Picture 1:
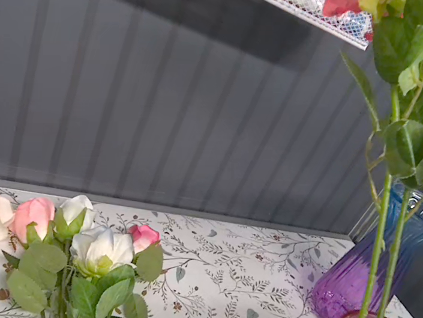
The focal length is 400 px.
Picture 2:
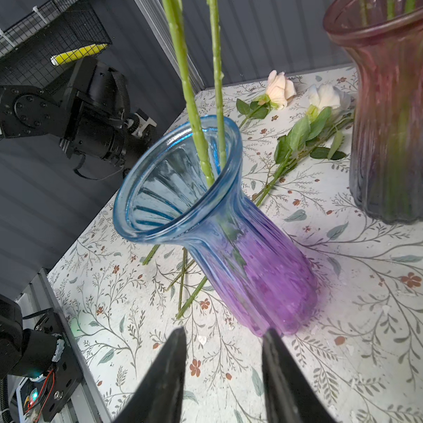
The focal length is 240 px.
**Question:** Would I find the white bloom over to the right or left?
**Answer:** Right.

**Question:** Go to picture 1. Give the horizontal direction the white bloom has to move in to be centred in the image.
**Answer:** Right.

